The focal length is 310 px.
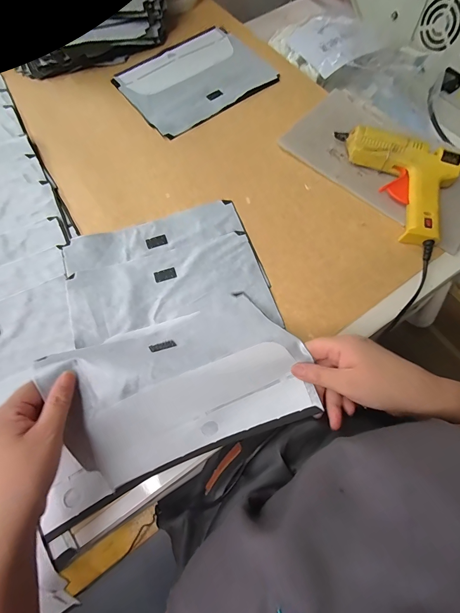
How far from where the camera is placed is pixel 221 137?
20.50 inches

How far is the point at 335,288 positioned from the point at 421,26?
1.711 ft

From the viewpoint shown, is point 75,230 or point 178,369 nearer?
point 178,369

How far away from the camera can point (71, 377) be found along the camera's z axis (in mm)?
295

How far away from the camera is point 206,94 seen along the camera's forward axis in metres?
0.549

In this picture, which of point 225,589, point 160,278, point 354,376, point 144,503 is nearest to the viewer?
point 225,589

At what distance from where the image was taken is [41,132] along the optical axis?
52.7cm

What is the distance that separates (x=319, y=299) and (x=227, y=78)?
0.445 metres

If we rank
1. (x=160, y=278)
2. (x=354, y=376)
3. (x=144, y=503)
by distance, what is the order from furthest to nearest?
(x=160, y=278)
(x=144, y=503)
(x=354, y=376)

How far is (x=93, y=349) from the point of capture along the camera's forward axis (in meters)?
0.359

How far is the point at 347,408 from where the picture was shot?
0.319 m

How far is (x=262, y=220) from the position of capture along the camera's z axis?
45.7cm

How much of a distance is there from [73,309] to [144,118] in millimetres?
356

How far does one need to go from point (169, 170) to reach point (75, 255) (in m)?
0.198

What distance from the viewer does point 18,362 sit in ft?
1.220

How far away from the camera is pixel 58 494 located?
0.327 meters

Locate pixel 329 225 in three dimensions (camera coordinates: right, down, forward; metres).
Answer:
(0.144, -0.116, 0.449)

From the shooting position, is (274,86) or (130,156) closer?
(130,156)

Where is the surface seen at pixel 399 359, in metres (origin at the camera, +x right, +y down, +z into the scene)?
(0.159, 0.050, 0.293)

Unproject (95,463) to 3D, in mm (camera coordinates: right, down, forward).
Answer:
(-134, 155, 309)

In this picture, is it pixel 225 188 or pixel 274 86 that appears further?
pixel 274 86

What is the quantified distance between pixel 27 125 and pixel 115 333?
427 millimetres

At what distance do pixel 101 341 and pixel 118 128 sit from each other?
0.370m
